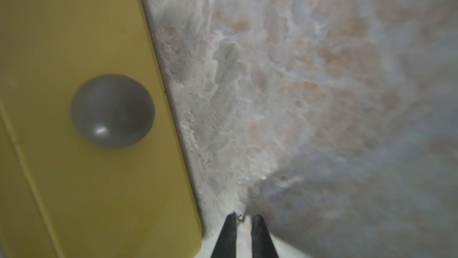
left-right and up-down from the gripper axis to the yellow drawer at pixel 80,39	Left by 7.5cm, then up by 8.1cm.
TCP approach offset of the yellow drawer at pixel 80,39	2.5cm.
